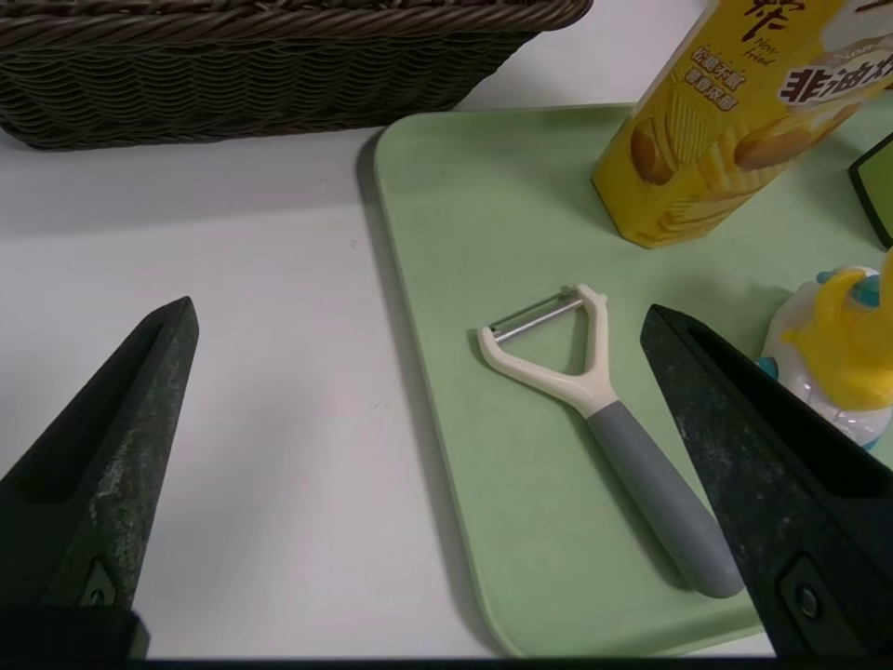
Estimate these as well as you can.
Prompt: A tight bounding box around the grey handle must grow to also include the yellow toy. Which side edge has to be pushed outward, the right or left one?
a: left
b: right
Response: b

Prompt: Turn the picture a quarter turn clockwise: would the grey handle be above or below the yellow toy?
a: below
b: above
Response: b

Prompt: Scrolling through this picture from its lower end, which of the yellow toy or the grey handle do you come across first?
a: the grey handle
b: the yellow toy
Response: a

